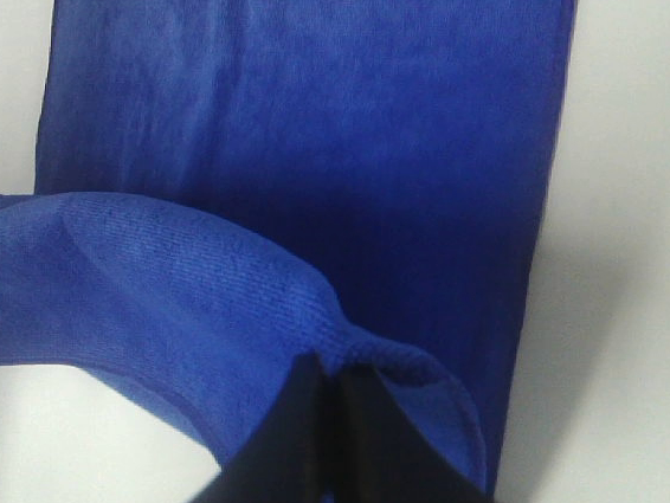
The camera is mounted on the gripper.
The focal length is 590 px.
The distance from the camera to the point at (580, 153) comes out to 22.7 centimetres.
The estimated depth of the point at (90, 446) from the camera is 37.2 centimetres.
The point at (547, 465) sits 23.4 centimetres from the camera.
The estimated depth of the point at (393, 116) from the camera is 24.4 centimetres.
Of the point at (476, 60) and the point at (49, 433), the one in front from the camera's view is the point at (476, 60).
